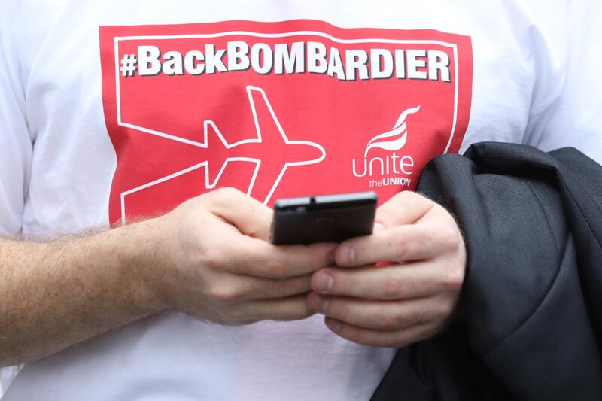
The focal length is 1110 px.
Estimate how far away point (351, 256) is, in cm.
80.3
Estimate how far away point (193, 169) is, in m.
0.977
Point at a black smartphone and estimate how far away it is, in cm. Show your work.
Pixel: (323, 218)
Edge pixels: (272, 226), (375, 211)
Apparent span = √((375 − 272)² + (226 − 211)²) = 104 px
Actual span ≈ 7.2 cm
Depth = focal length × actual span ÷ apparent span = 1110 × 7.2 ÷ 104 = 76.8 cm
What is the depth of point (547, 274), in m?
0.878
